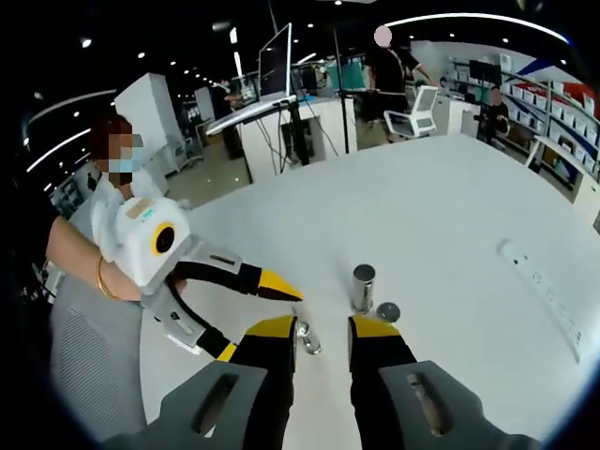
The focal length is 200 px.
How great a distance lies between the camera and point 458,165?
41.2 centimetres

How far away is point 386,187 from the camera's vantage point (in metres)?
0.369

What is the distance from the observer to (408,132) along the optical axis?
1.664 m

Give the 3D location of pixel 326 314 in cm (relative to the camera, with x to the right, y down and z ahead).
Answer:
(1.6, 9.5, 20.5)

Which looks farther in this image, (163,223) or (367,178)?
(367,178)

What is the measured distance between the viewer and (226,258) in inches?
6.91

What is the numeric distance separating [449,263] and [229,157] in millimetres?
3568

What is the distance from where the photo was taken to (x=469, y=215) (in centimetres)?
27.4

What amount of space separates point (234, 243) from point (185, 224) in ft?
0.585

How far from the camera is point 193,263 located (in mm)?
159

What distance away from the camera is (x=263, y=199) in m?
0.407

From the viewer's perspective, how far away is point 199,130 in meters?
3.506

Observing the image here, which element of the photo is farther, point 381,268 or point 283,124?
point 283,124

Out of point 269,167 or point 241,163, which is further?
point 241,163

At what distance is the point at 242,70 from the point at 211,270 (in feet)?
16.460

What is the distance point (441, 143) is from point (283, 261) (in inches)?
25.45

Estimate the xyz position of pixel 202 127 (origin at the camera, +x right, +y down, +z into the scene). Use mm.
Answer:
(-2405, -2247, 3488)
